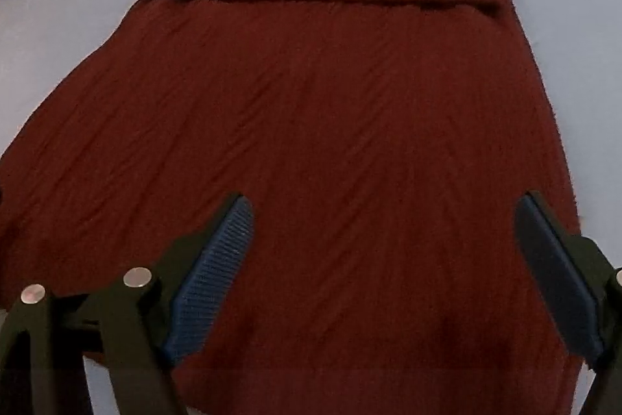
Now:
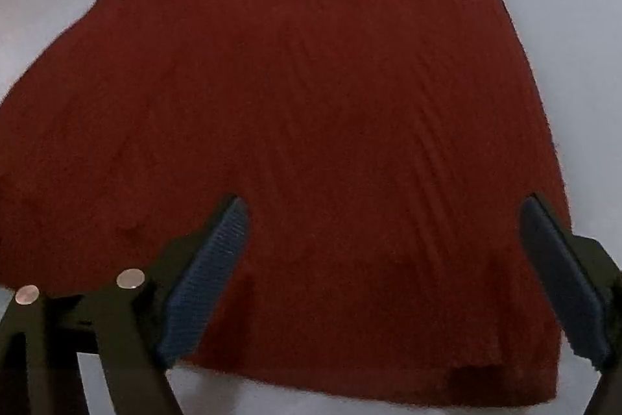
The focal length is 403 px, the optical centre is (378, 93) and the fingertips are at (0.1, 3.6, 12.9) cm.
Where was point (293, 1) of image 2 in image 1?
[317, 43]
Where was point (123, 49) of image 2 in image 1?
[144, 87]
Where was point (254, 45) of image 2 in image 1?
[275, 89]
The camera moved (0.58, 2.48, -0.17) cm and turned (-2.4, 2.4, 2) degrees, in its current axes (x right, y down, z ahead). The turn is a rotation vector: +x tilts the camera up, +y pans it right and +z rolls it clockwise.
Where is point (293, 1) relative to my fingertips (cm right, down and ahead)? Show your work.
In image 1: (317, 43)
Lens distortion: too large to triangulate
Depth by eye ≈ 31.0 cm
Right of the camera ≈ -6.8 cm
Down from the camera ≈ -7.3 cm
Offset = (right, down, depth) − fingertips = (-6.8, -7.3, 31.0) − (0.1, 3.6, 12.9) = (-6.9, -10.9, 18.1) cm
If I closed now, would that point be between the fingertips? no
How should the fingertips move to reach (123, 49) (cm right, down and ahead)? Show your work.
In image 1: (144, 87)
Lens distortion: too large to triangulate
Depth by eye ≈ 27.1 cm
Right of the camera ≈ -20.2 cm
Down from the camera ≈ -3.5 cm
Offset = (right, down, depth) − fingertips = (-20.2, -3.5, 27.1) − (0.1, 3.6, 12.9) = (-20.3, -7.1, 14.2) cm
If I closed now, would that point be between the fingertips? no
